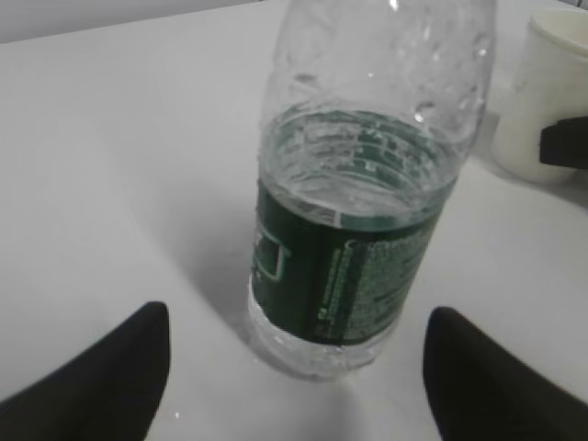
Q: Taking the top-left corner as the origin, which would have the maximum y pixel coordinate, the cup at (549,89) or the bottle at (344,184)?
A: the bottle
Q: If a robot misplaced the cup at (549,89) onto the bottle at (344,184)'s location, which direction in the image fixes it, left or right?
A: right
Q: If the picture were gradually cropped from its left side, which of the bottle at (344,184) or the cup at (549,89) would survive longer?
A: the cup
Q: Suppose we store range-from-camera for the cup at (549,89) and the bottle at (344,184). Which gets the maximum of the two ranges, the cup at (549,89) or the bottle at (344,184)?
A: the cup
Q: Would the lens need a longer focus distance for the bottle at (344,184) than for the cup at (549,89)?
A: no
